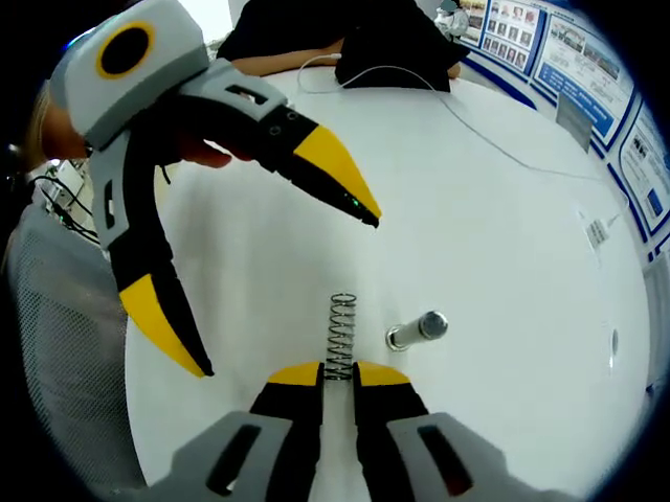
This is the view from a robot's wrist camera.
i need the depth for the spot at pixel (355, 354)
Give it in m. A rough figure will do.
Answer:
Estimated at 0.12m.
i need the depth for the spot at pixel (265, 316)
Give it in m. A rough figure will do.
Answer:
Estimated at 0.13m.
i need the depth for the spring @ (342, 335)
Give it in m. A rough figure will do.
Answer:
Estimated at 0.13m.
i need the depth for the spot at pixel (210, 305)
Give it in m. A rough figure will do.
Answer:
Estimated at 0.14m.
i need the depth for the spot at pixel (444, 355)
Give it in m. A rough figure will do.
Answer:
Estimated at 0.12m.
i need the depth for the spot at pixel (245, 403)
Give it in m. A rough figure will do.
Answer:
Estimated at 0.11m.
